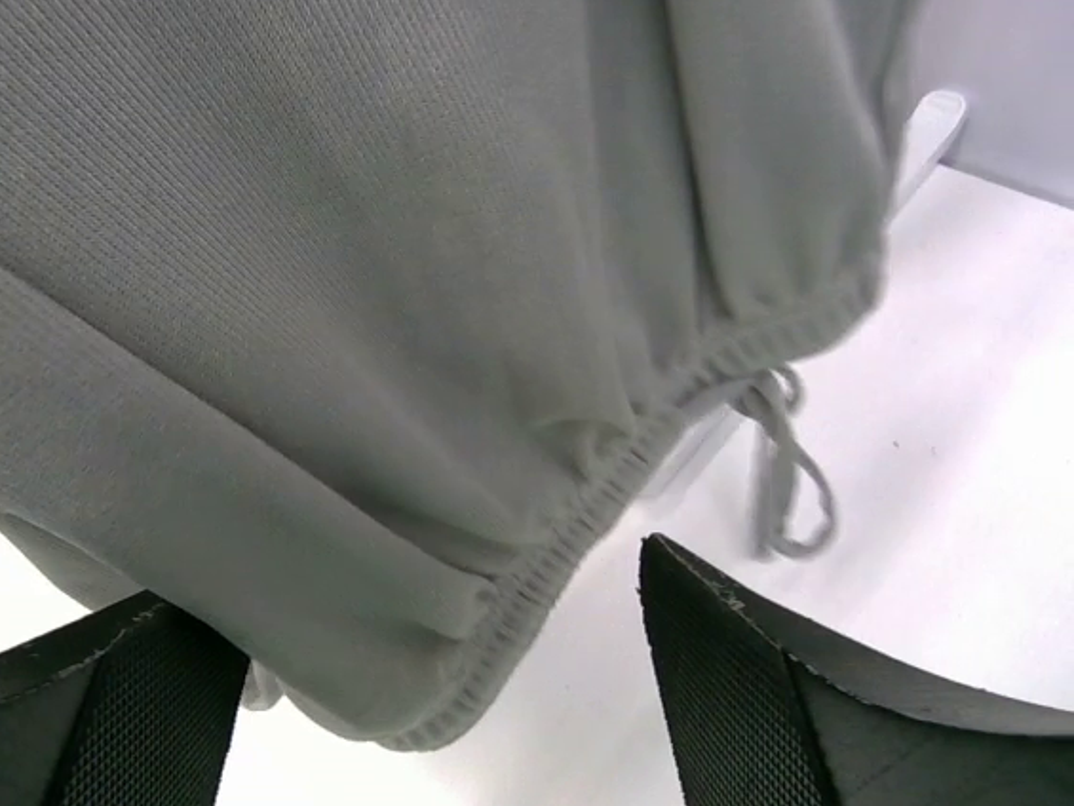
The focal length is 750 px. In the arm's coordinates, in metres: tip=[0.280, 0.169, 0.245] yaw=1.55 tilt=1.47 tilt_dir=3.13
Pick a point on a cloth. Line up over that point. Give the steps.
Cloth: pixel (213, 286)
Where the gripper would land: (527, 780)
Gap right in the picture: about -0.020 m
Gap up in the picture: about 0.007 m
Picture right, in the arm's axes = (cos(yaw), sin(yaw)) = (cos(1.55), sin(1.55)) = (0.021, 1.000)
Picture up, in the arm's axes = (-sin(yaw), cos(yaw)) = (-1.000, 0.021)
Move = gap right * picture right + gap up * picture up = -0.020 * (0.021, 1.000) + 0.007 * (-1.000, 0.021) = (-0.007, -0.020) m
New position = tip + move = (0.280, 0.169) + (-0.007, -0.020) = (0.273, 0.149) m
Distance to move = sqrt((-0.007)^2 + (-0.020)^2) = 0.021 m
Lined up before moving (within 0.02 m)? 0.021 >= 0.02, so no
